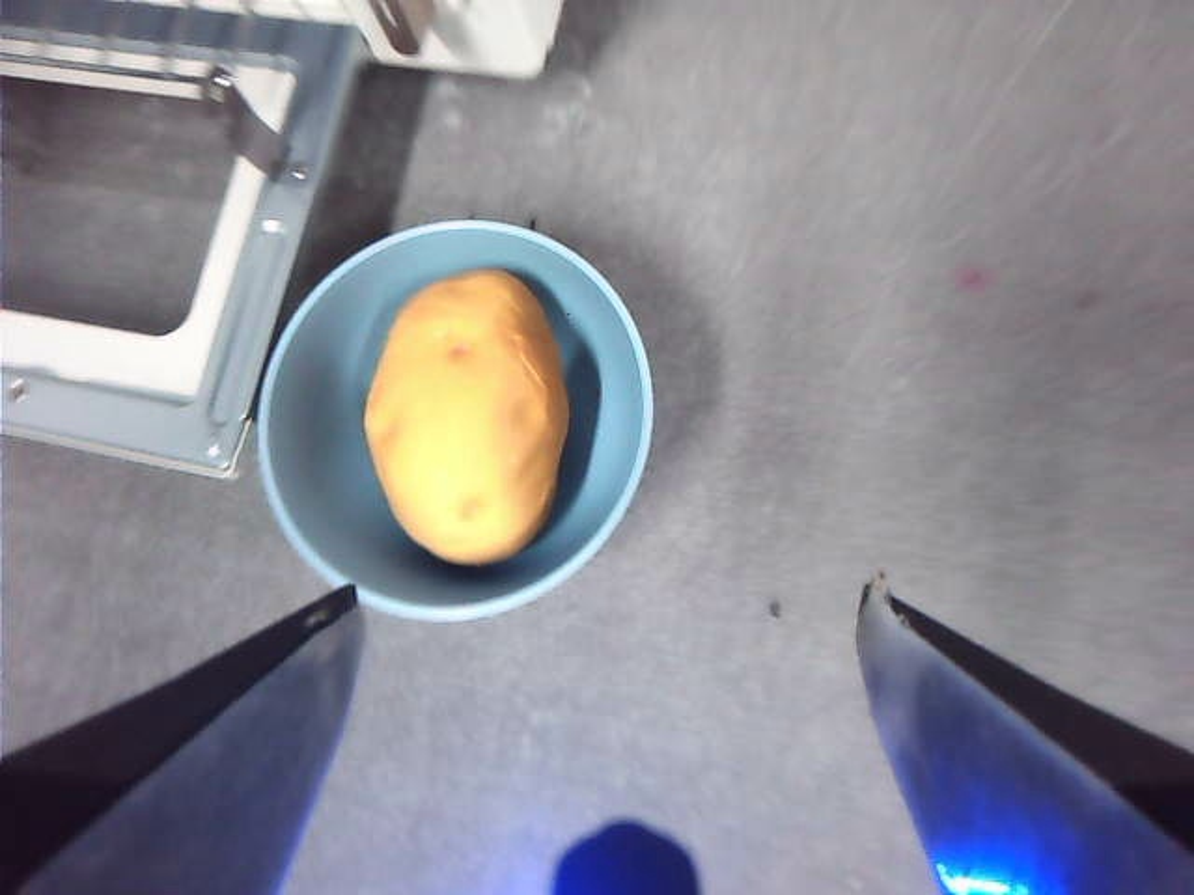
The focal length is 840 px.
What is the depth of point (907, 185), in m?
0.303
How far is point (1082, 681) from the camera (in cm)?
26.6
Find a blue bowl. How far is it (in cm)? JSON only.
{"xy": [318, 470], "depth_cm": 27.2}
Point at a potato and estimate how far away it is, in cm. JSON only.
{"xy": [467, 409], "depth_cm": 25.2}
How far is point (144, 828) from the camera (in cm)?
6.6
